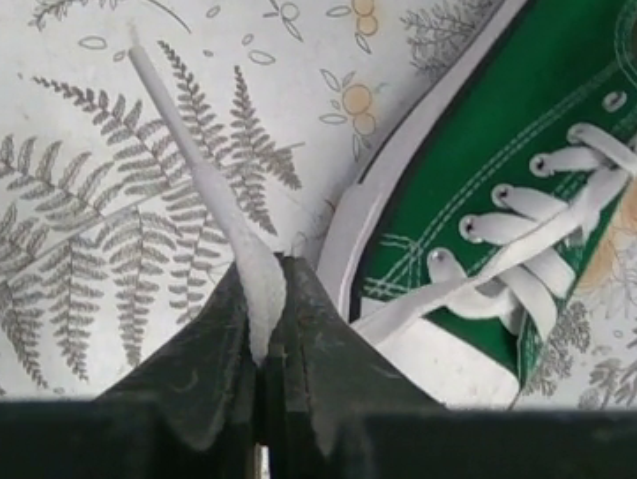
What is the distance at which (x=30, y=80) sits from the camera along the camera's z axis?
9.16 inches

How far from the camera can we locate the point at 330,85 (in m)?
0.281

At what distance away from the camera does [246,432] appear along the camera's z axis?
6.7 centimetres

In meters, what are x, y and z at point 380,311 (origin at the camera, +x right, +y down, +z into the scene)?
(0.020, 0.024, 0.259)

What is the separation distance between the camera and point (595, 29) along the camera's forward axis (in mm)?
293

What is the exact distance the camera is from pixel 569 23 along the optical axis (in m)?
0.292

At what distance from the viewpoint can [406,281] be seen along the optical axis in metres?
0.261

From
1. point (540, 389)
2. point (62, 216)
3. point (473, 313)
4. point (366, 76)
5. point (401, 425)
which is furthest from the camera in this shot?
point (540, 389)

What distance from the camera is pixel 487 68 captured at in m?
0.285

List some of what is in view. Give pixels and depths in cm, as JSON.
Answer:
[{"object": "shoe", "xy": [544, 144], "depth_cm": 27.7}]

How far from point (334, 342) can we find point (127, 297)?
0.547 ft

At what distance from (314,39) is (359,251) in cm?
8.0

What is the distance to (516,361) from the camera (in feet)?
0.903

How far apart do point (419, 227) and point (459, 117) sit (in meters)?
0.045

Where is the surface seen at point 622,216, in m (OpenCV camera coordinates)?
(0.138, -0.011, 0.352)

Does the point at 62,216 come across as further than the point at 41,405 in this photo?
Yes

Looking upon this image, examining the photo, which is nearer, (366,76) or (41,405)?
(41,405)

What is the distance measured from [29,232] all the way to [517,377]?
17.5cm
